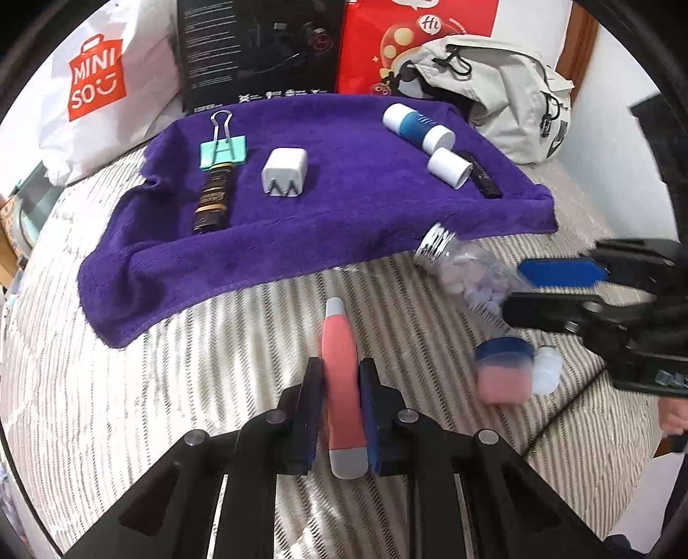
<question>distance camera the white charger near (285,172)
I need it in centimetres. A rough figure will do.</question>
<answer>It's roughly 16 cm from the lens.</answer>
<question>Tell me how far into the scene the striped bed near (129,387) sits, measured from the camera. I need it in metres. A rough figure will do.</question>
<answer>Close to 0.11 m.</answer>
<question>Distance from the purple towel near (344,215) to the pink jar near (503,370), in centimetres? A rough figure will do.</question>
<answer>Around 12 cm, point to point.</answer>
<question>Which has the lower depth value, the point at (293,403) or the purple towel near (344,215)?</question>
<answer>The nearer one is the point at (293,403).</answer>
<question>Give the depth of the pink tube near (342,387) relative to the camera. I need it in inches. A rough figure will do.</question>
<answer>I'd say 4 in.</answer>
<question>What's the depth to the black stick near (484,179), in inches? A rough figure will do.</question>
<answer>About 8 in from the camera.</answer>
